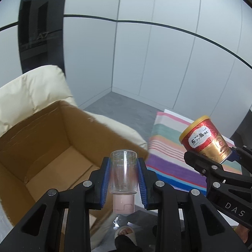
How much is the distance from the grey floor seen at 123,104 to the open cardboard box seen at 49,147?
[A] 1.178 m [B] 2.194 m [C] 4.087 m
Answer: A
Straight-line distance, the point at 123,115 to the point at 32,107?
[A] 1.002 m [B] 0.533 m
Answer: A
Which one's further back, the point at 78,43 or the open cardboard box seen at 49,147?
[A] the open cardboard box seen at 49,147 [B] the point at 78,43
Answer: B
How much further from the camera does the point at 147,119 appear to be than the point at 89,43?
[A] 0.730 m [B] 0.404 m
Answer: B
